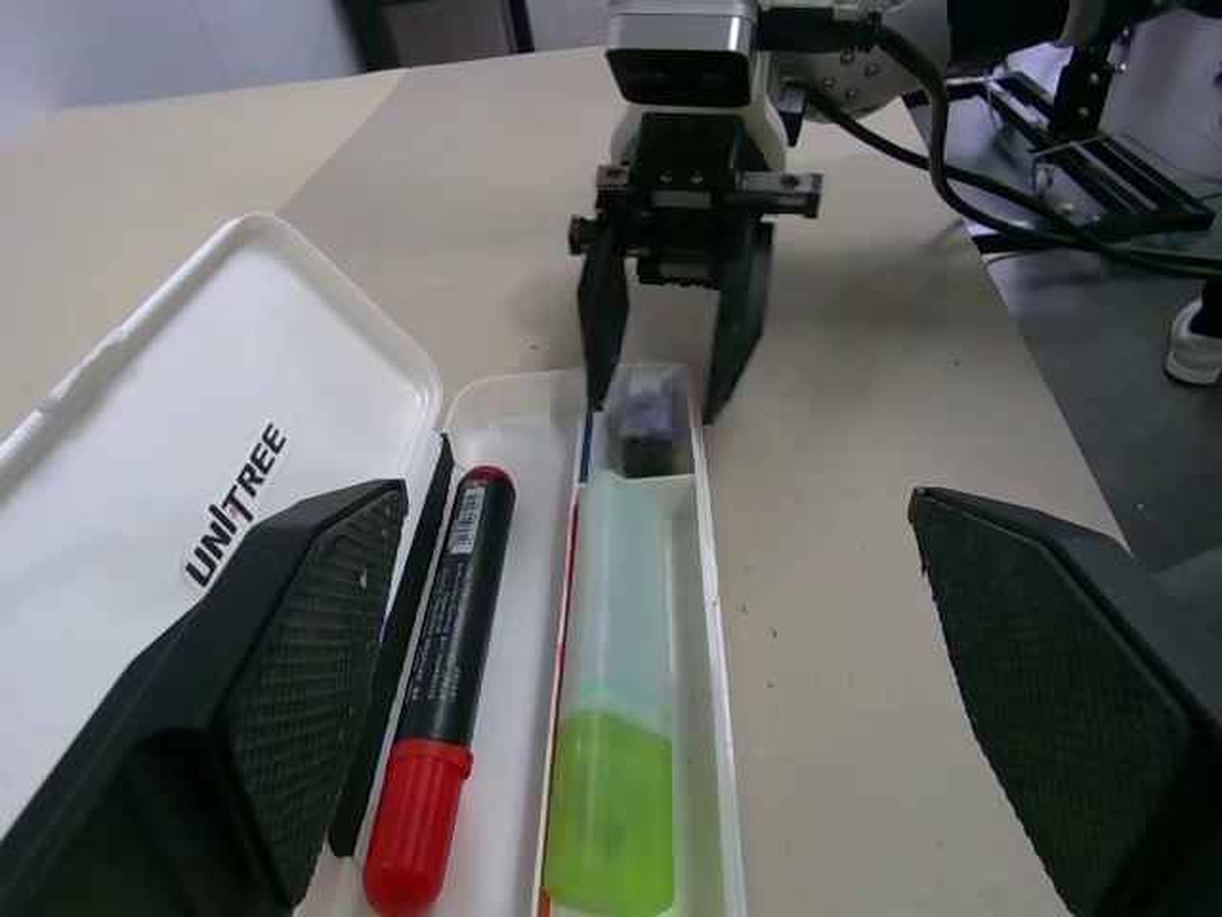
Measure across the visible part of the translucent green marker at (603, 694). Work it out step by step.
True size ≈ 2.6 cm
Endpoints: (564, 694), (669, 694)
Size in pixels = 669 − 564 = 105 px
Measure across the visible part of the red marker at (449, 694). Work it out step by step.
True size ≈ 1.7 cm
Endpoints: (409, 684), (476, 701)
Size in pixels = √((476 − 409)² + (701 − 684)²) = 69 px
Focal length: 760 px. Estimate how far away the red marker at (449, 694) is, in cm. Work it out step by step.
Depth = focal length × true size / size in pixels = 760 × 1.7 / 69 = 18.7 cm
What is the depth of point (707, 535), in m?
0.216
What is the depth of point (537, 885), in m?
0.152
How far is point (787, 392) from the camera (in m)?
0.274
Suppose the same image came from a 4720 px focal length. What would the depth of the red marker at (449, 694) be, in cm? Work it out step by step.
Depth = focal length × true size / size in pixels = 4720 × 1.7 / 69 = 116.3 cm
